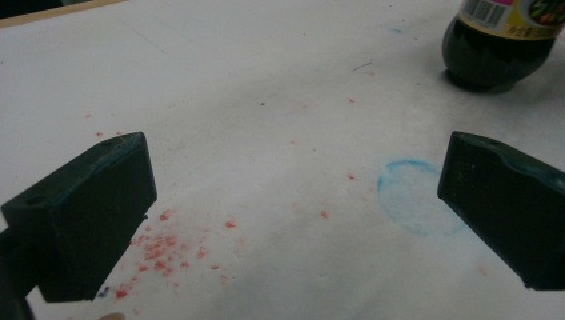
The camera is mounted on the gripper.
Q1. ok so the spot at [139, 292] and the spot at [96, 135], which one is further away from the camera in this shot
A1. the spot at [96, 135]

